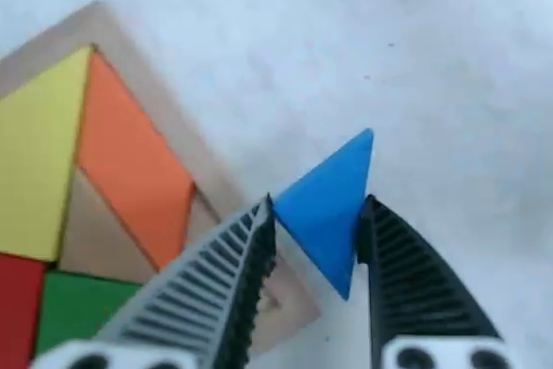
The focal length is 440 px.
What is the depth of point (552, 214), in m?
0.16
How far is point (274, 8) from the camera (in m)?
0.15
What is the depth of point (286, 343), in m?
0.15
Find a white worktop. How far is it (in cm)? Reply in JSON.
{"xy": [462, 18], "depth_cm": 15.0}
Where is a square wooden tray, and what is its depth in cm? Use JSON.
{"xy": [147, 96], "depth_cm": 13.6}
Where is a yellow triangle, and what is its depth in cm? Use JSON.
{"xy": [34, 155], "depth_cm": 13.3}
